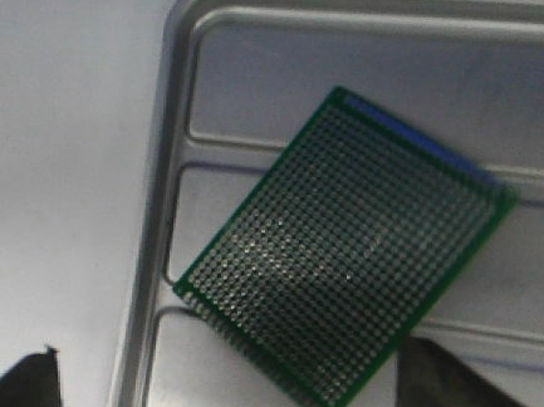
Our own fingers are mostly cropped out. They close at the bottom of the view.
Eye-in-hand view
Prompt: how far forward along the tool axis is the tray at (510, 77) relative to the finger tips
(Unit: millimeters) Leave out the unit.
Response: 77

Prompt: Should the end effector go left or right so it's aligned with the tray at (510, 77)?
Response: right

